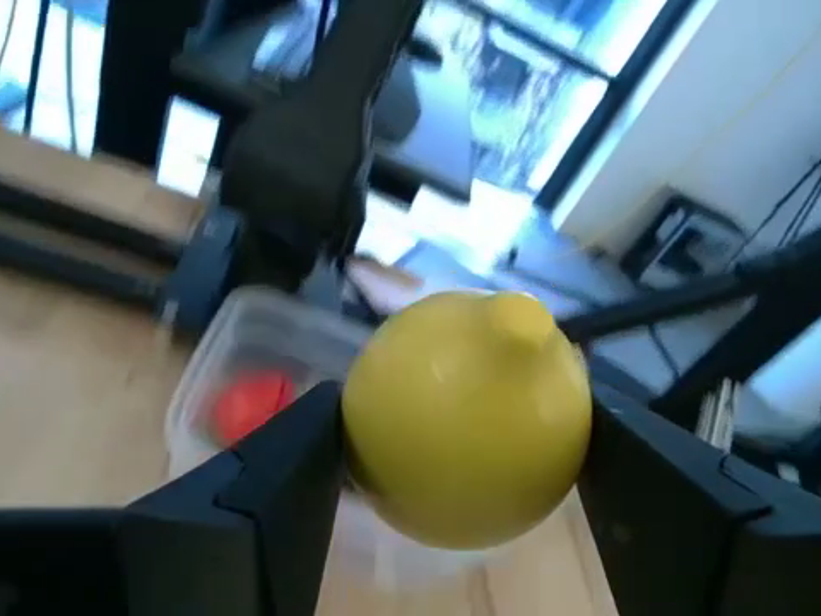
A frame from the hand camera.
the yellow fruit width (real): 4.1 centimeters.
